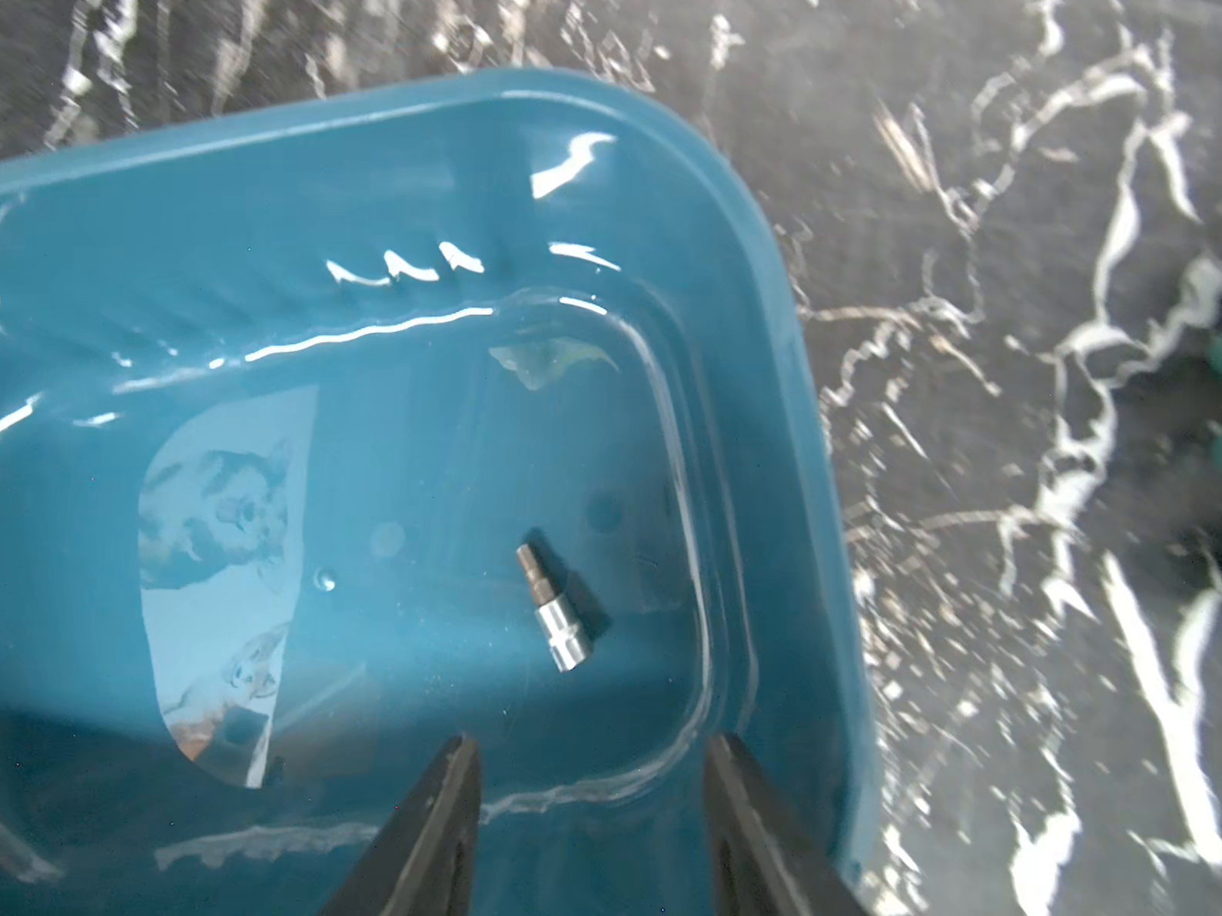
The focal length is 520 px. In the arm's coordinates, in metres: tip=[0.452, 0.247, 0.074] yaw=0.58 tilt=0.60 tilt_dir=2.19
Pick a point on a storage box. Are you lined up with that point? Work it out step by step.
Storage box: pixel (358, 160)
Spot straight below the gripper: (601, 681)
Gap right in the picture ≈ -0.053 m
Gap up in the picture ≈ 0.115 m
Picture right, in the arm's axes = (cos(yaw), sin(yaw)) = (cos(0.58), sin(0.58)) = (0.836, 0.548)
Picture up, in the arm's axes = (-sin(yaw), cos(yaw)) = (-0.548, 0.836)
Move = gap right × picture right + gap up × picture up = -0.053 × (0.836, 0.548) + 0.115 × (-0.548, 0.836) = (-0.107, 0.067) m
New position = tip + move = (0.452, 0.247) + (-0.107, 0.067) = (0.345, 0.314) m
Distance to move = √((-0.107)² + 0.067²) = 0.126 m
Lined up (within 0.02 m)? 0.126 ≥ 0.02, so no
